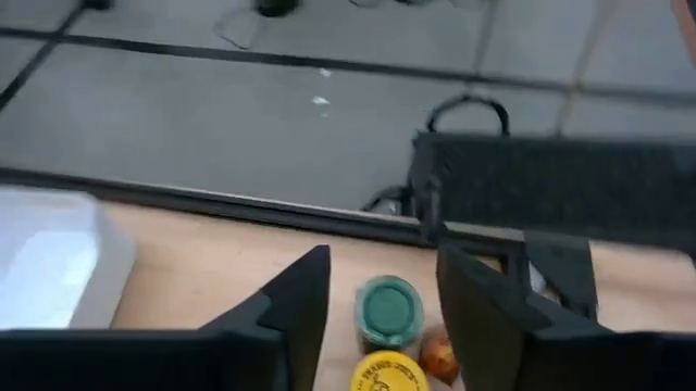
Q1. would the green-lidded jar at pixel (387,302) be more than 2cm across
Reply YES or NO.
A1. YES

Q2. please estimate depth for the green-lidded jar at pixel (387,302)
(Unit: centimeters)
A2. 23.3cm

